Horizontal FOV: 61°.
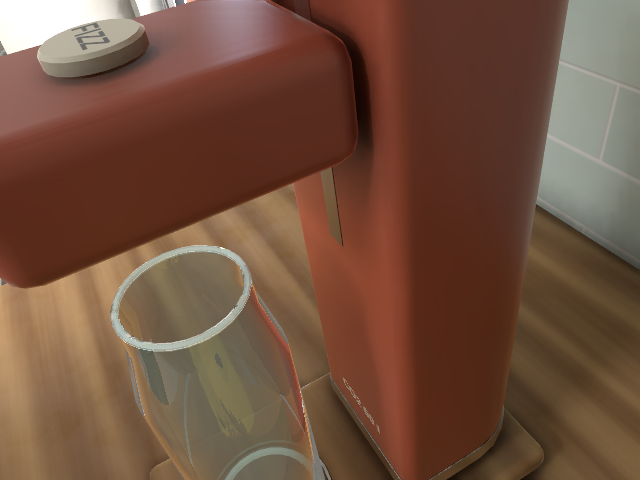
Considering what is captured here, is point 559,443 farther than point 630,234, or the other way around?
point 630,234

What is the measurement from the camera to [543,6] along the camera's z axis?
0.170m

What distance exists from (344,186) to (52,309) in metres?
0.450

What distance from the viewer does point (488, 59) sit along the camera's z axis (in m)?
0.170

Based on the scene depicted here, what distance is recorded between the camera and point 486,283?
0.241m

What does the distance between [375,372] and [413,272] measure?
9.7cm

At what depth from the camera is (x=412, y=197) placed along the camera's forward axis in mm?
187

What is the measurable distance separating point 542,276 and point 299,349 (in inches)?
9.24

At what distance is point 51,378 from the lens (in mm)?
486

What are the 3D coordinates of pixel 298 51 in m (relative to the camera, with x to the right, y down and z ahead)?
(-0.006, -0.054, 0.153)

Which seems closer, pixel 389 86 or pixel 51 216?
pixel 51 216

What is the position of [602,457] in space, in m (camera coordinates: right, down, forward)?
(0.194, 0.149, 0.369)

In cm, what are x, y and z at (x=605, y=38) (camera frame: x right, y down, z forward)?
(22.6, -16.0, 42.7)

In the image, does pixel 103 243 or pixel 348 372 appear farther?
pixel 348 372

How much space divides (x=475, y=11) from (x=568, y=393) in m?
0.342

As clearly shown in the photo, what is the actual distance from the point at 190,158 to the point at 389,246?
86 millimetres

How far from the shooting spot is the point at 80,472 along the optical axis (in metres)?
0.412

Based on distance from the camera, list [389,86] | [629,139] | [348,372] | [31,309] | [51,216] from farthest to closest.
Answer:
[31,309] → [629,139] → [348,372] → [389,86] → [51,216]

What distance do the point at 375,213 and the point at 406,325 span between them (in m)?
0.057

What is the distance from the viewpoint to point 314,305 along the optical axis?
1.676 ft

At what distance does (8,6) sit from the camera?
7.673 ft

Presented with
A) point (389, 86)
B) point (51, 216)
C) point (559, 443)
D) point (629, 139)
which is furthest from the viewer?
point (629, 139)

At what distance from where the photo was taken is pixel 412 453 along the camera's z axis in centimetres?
30.2
